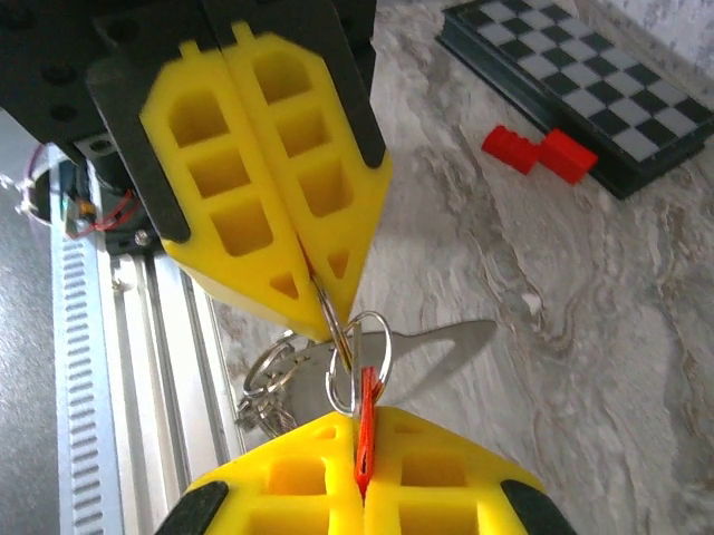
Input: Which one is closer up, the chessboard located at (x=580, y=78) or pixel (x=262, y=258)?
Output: pixel (x=262, y=258)
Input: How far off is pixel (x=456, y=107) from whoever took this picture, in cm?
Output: 56.5 cm
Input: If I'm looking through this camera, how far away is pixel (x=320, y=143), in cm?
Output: 9.7 cm
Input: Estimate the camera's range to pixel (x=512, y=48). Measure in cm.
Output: 57.5 cm
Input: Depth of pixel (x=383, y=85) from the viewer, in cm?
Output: 57.6 cm
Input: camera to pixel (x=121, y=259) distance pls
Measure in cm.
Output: 41.2 cm
